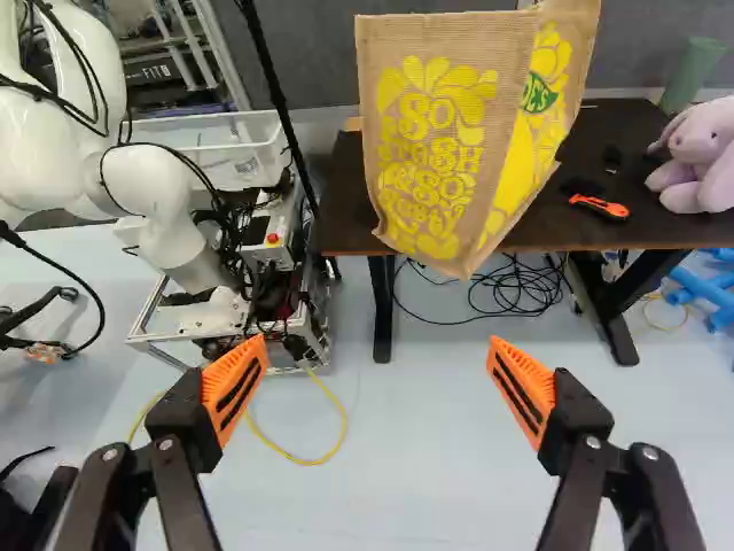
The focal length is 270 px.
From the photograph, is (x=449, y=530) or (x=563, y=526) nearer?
(x=563, y=526)

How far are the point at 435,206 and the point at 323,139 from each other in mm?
811

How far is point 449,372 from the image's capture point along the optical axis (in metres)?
1.011

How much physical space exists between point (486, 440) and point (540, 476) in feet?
0.551

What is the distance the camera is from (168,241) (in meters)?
0.562

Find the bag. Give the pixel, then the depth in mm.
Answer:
(442, 149), 355 mm

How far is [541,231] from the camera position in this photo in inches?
20.35

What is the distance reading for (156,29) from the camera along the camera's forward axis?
2.283 metres

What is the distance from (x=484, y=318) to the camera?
1123 millimetres

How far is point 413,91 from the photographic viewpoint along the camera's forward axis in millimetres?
333

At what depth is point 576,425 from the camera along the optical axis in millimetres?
108

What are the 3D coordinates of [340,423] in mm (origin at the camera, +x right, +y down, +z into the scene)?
(-126, 466, 940)

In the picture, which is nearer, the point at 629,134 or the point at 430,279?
the point at 629,134

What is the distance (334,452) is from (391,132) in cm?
92.4

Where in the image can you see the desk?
(344,218)

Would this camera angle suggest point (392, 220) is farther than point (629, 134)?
No

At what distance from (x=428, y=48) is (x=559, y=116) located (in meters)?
0.392

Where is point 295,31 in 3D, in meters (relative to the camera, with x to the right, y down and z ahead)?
(-0.233, -0.735, 0.763)

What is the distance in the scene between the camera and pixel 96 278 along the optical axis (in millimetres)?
1413
